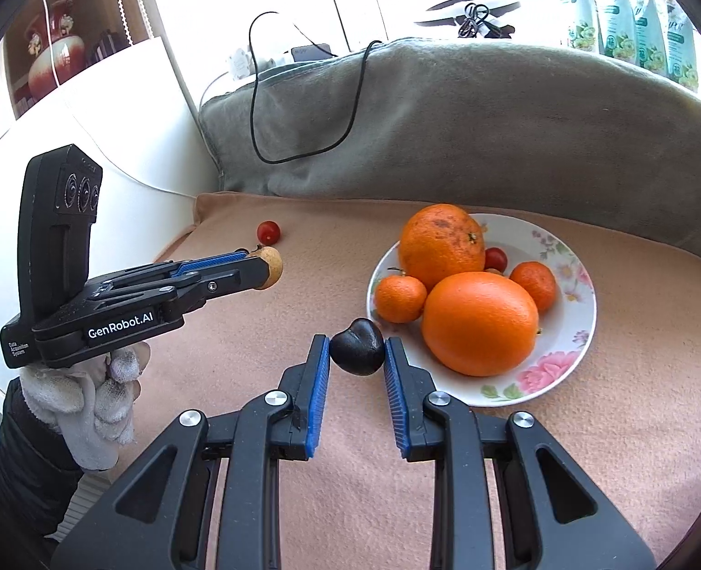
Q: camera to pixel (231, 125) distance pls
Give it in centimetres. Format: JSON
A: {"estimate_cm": 36.5}
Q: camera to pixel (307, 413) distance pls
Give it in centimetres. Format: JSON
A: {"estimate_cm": 7.4}
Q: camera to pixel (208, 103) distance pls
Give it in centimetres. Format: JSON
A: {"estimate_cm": 36.7}
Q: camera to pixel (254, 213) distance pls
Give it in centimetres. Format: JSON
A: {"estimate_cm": 43.1}
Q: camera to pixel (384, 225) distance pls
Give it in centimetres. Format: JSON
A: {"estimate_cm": 31.3}
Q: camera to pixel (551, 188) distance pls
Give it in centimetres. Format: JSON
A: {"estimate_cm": 21.1}
